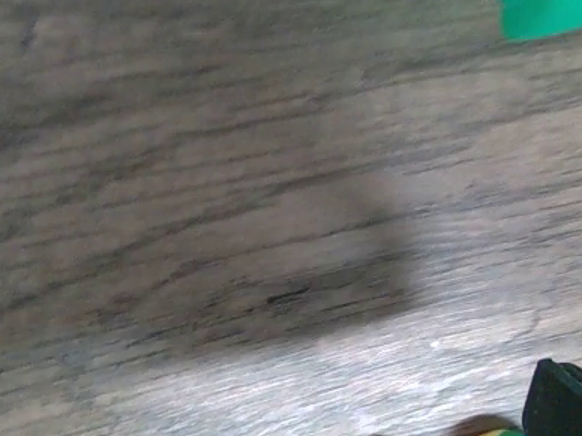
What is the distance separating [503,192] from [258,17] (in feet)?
0.190

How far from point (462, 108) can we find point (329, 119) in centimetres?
2.6

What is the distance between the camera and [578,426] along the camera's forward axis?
84 mm

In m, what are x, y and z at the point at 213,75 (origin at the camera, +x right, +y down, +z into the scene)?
(-0.013, -0.024, 0.098)

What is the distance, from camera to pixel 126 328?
10.4cm

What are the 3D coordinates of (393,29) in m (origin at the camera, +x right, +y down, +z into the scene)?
(0.018, -0.033, 0.104)

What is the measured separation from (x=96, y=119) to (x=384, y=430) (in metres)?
0.083

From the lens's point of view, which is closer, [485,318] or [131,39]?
[131,39]

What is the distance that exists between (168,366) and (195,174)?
36mm

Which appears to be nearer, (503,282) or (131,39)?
(131,39)

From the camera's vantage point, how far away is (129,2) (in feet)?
0.301

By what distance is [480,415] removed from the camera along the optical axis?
12.7 cm

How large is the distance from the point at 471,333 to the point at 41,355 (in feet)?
0.271

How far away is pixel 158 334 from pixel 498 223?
68 mm

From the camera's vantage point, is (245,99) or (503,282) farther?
(503,282)

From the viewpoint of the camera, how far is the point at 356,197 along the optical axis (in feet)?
0.358

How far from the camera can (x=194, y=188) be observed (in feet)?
0.332

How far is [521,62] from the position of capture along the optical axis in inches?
4.37

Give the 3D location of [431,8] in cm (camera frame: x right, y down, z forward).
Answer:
(2.5, -3.7, 10.4)

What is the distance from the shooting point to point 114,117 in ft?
0.312

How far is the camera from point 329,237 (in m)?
0.110
